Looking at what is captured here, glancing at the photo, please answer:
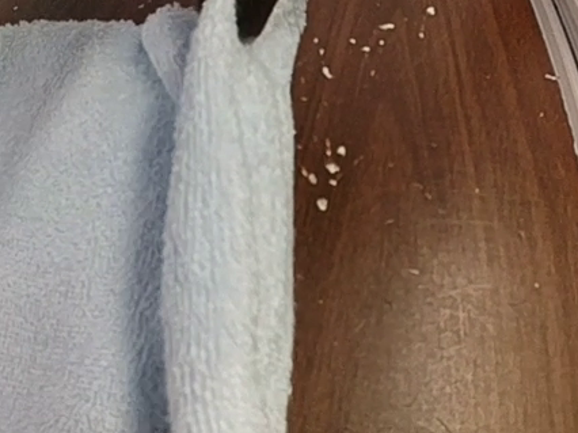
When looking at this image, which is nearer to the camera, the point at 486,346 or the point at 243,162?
the point at 243,162

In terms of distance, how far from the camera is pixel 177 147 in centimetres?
10.3

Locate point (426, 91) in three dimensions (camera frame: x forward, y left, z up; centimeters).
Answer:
(17.5, -5.5, 5.1)

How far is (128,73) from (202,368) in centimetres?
10.7

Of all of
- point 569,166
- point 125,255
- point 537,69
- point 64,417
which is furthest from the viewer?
point 537,69

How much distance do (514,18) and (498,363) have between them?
0.632 feet

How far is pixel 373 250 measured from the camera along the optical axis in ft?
0.449

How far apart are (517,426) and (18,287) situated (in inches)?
5.78

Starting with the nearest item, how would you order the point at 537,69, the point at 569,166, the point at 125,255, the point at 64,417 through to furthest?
the point at 64,417
the point at 125,255
the point at 569,166
the point at 537,69

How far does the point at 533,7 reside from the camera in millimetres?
227

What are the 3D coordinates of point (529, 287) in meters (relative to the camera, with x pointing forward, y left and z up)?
(0.133, -0.078, -0.023)

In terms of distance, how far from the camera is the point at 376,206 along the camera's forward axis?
145 millimetres

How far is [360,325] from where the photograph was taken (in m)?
0.125

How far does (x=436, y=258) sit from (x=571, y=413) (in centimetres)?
6.7

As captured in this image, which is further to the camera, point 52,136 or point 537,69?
point 537,69

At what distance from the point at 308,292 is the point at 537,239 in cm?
8.4

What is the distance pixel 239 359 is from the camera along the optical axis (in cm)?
8.7

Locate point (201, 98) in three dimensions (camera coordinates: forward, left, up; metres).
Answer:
(0.104, 0.021, 0.028)

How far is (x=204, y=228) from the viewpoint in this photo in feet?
0.302

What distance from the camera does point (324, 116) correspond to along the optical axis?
0.535 feet

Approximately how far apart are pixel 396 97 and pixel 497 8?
110 mm

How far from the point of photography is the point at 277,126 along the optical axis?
125 mm

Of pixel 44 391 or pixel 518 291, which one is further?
pixel 518 291
